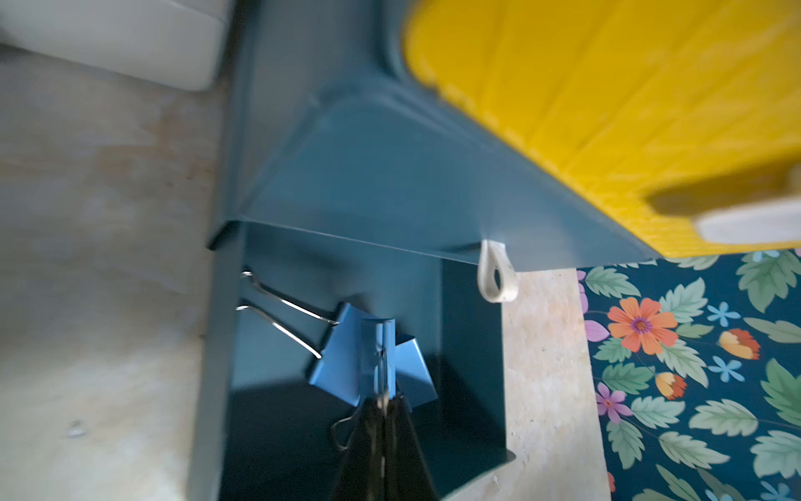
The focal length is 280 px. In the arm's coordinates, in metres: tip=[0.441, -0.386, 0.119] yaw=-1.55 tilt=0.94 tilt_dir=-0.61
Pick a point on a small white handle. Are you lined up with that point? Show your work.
Small white handle: at (493, 259)
Spot straight below the gripper: (286, 373)
Error right in the image: about 0.037 m
Error up in the image: about 0.050 m
Image right, in the arm's axes = (cos(yaw), sin(yaw)) = (cos(-1.55), sin(-1.55)) = (0.021, -1.000)
Image up, in the arm's axes = (-sin(yaw), cos(yaw)) = (1.000, 0.021)
Move = error right * image right + error up * image up = 0.037 * (0.021, -1.000) + 0.050 * (1.000, 0.021) = (0.051, -0.036) m
Goal = tip + move = (0.441, -0.386) + (0.051, -0.036) = (0.492, -0.422) m
Length of the move = sqrt(0.051^2 + (-0.036)^2) = 0.062 m
Lined up (within 0.02 m)? 0.062 >= 0.02, so no
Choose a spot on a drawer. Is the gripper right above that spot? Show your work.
Drawer: at (265, 453)
Spot straight below the gripper: (286, 373)
Error right in the image: about -0.008 m
Error up in the image: about -0.039 m
Image right, in the arm's axes = (cos(yaw), sin(yaw)) = (cos(-1.55), sin(-1.55)) = (0.021, -1.000)
Image up, in the arm's axes = (-sin(yaw), cos(yaw)) = (1.000, 0.021)
Move = error right * image right + error up * image up = -0.008 * (0.021, -1.000) + (-0.039) * (1.000, 0.021) = (-0.039, 0.007) m
Goal = tip + move = (0.441, -0.386) + (-0.039, 0.007) = (0.402, -0.379) m
Length of the move = sqrt((-0.039)^2 + 0.007^2) = 0.040 m
Lined up (within 0.02 m)? 0.040 >= 0.02, so no
